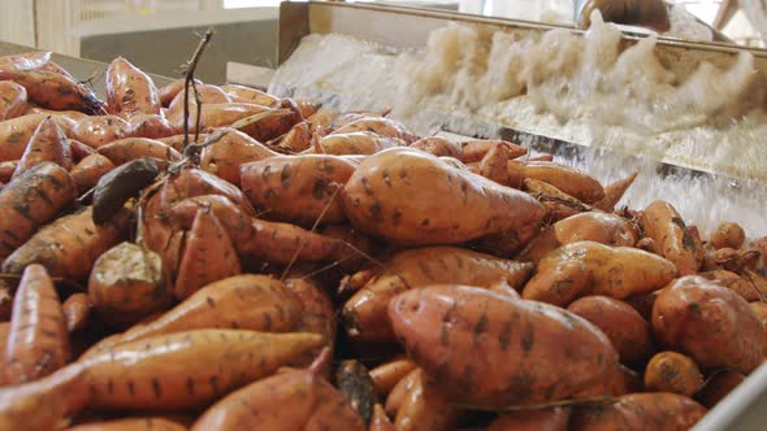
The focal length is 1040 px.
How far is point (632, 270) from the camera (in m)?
0.95
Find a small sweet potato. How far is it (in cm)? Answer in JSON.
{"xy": [597, 273], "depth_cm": 93.9}
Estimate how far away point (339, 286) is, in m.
0.93
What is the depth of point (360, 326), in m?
0.88
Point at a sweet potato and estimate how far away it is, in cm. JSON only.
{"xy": [501, 347], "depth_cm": 78.1}
